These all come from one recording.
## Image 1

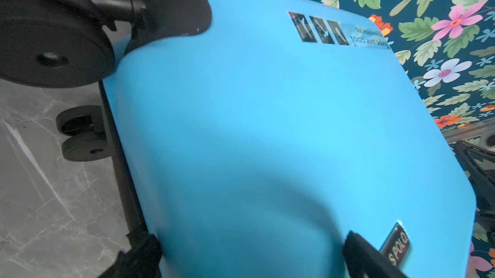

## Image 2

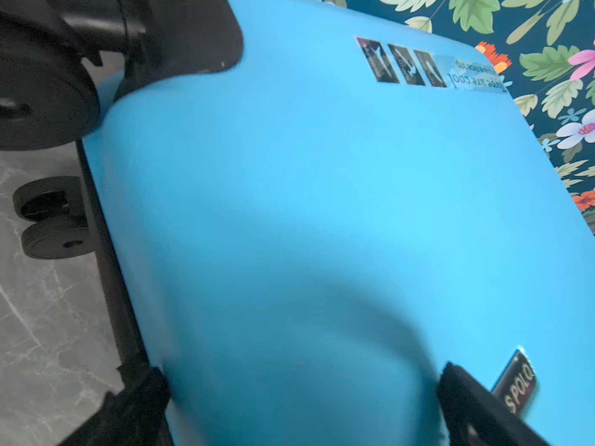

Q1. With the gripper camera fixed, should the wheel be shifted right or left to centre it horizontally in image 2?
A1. Right

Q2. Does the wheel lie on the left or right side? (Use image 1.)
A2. Left

